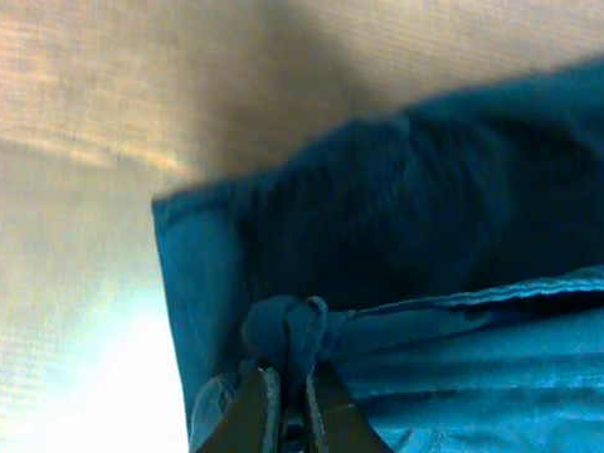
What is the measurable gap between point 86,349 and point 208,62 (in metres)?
0.207

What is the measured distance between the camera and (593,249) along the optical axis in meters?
0.297

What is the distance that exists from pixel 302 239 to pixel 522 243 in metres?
0.159

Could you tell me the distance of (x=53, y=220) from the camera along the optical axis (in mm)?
258

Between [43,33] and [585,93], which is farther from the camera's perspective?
[585,93]

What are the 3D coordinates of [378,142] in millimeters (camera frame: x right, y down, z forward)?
(53, -58, 287)

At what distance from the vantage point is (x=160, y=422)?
0.264 m

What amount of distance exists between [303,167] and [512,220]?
0.155 metres

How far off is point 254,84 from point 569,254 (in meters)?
0.254

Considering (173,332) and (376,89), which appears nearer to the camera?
(173,332)

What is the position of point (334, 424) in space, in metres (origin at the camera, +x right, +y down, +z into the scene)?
(0.005, 0.031, 0.063)

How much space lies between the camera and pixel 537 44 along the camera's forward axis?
0.327 m

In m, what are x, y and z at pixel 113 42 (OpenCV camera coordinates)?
(-0.126, -0.124, 0.269)

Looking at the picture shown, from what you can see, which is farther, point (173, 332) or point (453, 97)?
point (453, 97)

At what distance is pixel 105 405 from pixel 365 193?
0.721 feet

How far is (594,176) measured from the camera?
0.310m

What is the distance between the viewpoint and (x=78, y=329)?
258mm

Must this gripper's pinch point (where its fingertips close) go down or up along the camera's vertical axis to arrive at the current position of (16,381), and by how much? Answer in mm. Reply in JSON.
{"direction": "down", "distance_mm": 64}

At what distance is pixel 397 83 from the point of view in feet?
0.998

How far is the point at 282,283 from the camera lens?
0.256m

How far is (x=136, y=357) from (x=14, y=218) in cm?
11.8

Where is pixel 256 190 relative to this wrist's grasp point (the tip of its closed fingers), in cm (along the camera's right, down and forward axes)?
(-2.7, -5.8, 17.5)

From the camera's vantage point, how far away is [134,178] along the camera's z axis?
0.268 metres

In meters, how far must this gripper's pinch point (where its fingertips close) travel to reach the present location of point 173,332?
0.194

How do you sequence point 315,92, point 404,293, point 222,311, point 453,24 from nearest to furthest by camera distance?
point 222,311
point 404,293
point 315,92
point 453,24

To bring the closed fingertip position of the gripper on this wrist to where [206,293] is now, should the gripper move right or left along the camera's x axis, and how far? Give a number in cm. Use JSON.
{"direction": "left", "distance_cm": 5.6}

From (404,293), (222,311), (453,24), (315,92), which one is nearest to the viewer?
(222,311)
